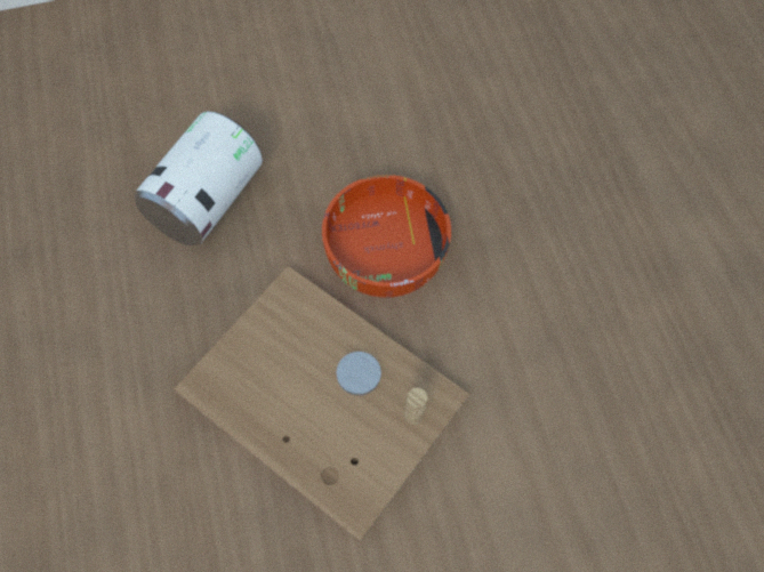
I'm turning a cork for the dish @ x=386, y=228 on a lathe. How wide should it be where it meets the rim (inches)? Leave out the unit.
4.4
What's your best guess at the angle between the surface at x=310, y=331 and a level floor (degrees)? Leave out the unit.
0
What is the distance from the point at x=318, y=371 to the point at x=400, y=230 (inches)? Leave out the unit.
6.4
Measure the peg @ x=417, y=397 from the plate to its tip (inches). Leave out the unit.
1.9
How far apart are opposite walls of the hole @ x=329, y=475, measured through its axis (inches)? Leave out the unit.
0.6
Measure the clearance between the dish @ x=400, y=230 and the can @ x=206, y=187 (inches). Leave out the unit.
3.2
